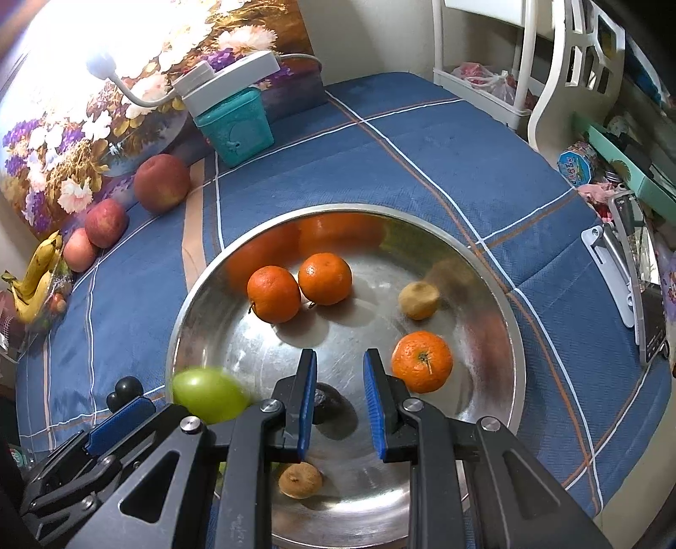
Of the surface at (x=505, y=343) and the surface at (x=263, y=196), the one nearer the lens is the surface at (x=505, y=343).
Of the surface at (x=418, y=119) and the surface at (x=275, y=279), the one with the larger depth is the surface at (x=418, y=119).
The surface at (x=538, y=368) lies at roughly 137 mm from the camera.
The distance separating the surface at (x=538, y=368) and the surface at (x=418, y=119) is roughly 310 mm.
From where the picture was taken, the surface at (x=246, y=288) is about 194 mm away.
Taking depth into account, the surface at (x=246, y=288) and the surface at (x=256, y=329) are 34 mm apart.
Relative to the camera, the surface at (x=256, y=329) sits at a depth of 188 mm.
